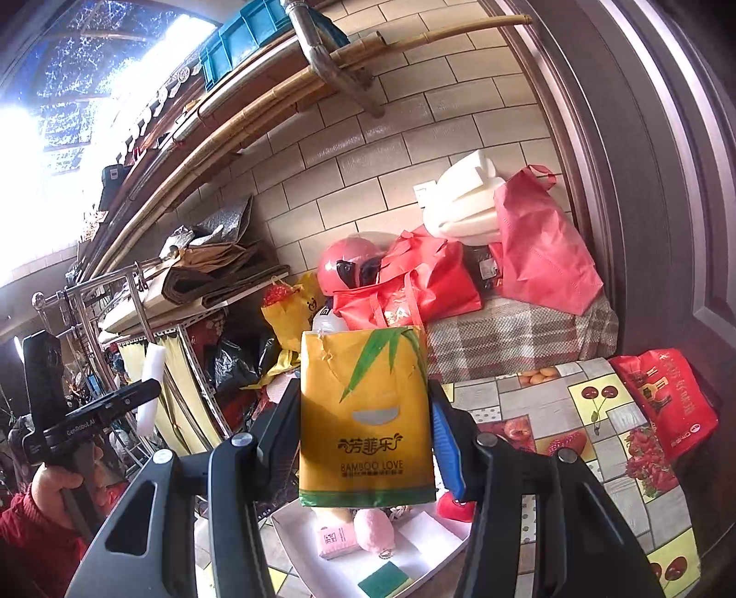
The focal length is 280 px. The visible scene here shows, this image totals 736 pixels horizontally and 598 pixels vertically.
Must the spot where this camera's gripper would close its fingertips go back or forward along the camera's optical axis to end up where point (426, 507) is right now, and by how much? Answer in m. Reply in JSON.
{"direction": "forward", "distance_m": 0.237}

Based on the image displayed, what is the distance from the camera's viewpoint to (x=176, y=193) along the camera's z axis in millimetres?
881

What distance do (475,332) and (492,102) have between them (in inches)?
32.21

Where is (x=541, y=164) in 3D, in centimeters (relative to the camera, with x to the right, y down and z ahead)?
(62.1, -51.9, 76.1)

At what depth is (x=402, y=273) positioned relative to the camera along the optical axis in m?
0.75

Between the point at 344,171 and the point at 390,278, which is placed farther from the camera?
the point at 344,171

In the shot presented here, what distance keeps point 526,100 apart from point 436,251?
72.2 centimetres

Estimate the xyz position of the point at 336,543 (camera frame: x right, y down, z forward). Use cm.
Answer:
(-4.2, 34.5, 31.6)

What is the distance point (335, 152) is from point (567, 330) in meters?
1.01

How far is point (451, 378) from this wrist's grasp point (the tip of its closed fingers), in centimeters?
71.9

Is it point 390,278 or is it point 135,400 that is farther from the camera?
point 390,278

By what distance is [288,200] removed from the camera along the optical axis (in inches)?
44.63

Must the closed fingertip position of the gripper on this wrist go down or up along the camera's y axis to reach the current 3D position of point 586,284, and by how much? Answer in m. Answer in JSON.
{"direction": "up", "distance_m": 0.098}

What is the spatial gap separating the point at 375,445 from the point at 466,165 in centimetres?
82.1

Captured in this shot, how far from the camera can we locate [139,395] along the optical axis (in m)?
0.19

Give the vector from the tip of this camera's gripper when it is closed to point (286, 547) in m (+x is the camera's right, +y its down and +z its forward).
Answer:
(-0.124, 0.332, 0.186)

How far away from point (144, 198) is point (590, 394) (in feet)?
5.38

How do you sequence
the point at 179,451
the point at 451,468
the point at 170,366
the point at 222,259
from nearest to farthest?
the point at 451,468 < the point at 222,259 < the point at 170,366 < the point at 179,451

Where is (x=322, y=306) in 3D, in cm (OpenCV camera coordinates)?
(-16.4, -1.9, 109.2)

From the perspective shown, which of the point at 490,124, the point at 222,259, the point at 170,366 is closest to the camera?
the point at 490,124

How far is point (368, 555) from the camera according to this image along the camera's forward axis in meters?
0.31

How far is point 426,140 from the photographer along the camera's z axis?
2.870 ft

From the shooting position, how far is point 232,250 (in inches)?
41.61

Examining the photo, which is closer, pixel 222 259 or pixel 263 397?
pixel 222 259

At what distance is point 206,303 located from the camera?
2.671ft

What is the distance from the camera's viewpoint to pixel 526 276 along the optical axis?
23.68 inches

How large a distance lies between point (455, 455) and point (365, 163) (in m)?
1.09
